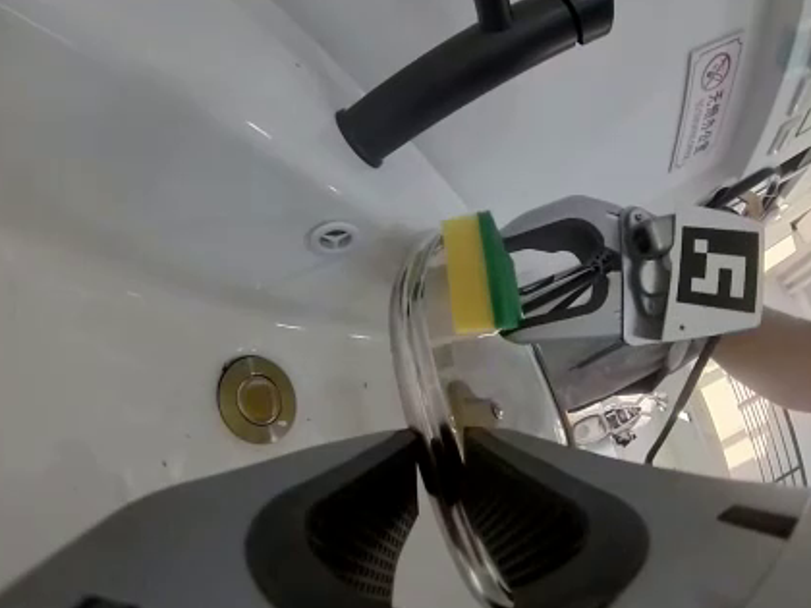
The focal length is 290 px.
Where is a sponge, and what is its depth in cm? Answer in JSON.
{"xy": [485, 304], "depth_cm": 17.0}
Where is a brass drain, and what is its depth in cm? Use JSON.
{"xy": [253, 390], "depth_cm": 17.2}
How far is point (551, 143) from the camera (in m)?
0.333
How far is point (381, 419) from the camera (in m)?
0.264
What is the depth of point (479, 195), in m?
0.377
